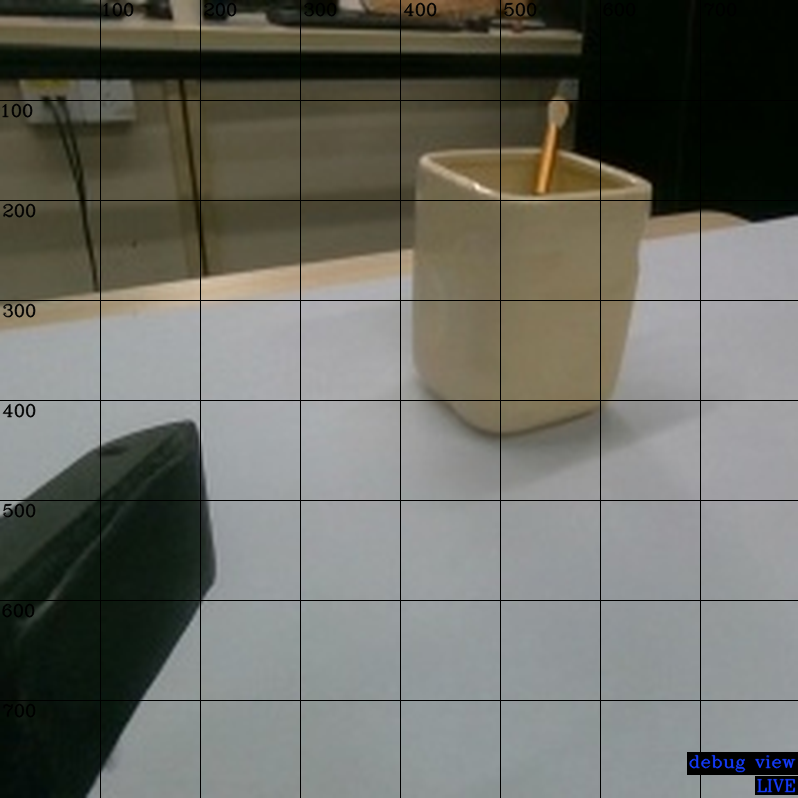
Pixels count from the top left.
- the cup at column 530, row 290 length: 0.14 m
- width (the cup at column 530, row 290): 0.10 m
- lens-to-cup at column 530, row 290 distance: 0.28 m
